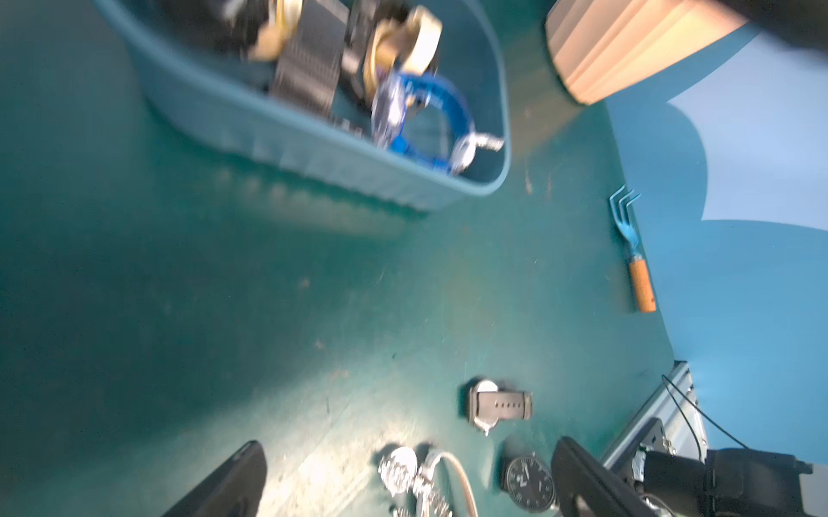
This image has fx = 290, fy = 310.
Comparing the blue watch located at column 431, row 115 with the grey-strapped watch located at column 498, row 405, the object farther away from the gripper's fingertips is the blue watch.
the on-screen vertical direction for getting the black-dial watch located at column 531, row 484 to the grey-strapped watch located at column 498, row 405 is up
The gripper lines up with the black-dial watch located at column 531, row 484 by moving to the right.
